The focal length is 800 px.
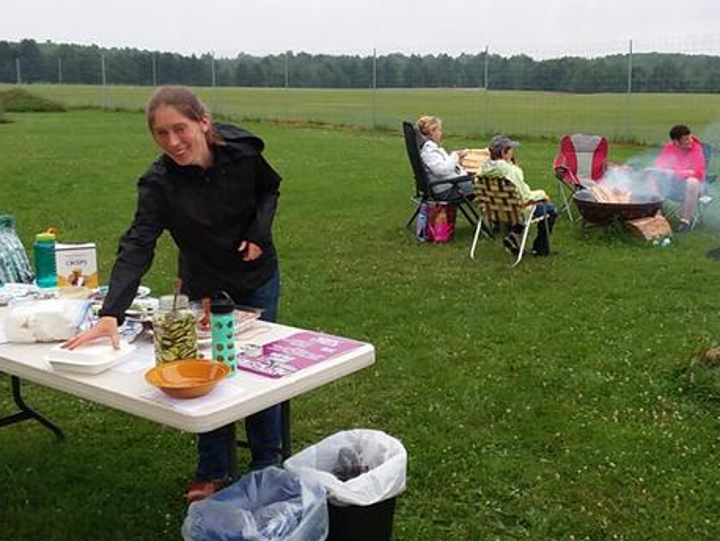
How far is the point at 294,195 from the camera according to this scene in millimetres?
10338

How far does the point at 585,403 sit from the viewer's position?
13.2 feet

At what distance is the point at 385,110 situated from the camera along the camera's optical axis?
2280 centimetres

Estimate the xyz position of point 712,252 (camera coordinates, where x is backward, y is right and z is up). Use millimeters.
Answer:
(-6970, 3148, 160)

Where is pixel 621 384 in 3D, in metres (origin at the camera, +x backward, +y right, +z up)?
(-4.20, 1.39, -0.60)

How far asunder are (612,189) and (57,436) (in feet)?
20.2

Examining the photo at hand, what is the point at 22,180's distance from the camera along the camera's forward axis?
11.7m

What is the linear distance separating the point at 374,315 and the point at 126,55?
29482 millimetres

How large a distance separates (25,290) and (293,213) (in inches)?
235

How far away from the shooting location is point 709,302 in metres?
5.59

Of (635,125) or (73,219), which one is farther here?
(635,125)

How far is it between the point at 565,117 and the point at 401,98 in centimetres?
678

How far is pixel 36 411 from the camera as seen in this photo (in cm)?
412

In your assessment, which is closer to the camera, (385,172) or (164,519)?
(164,519)

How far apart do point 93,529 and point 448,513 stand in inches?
53.0

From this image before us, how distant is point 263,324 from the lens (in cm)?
289

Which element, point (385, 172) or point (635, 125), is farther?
point (635, 125)

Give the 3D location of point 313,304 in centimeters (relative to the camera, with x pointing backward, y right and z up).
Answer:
(-581, -33, -24)

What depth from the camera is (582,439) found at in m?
3.66

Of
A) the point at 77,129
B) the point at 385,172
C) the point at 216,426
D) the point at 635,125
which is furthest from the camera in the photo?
the point at 77,129

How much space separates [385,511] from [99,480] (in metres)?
1.42

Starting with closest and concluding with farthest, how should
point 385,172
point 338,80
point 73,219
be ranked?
point 73,219 < point 385,172 < point 338,80

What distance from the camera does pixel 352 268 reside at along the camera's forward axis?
22.4 ft
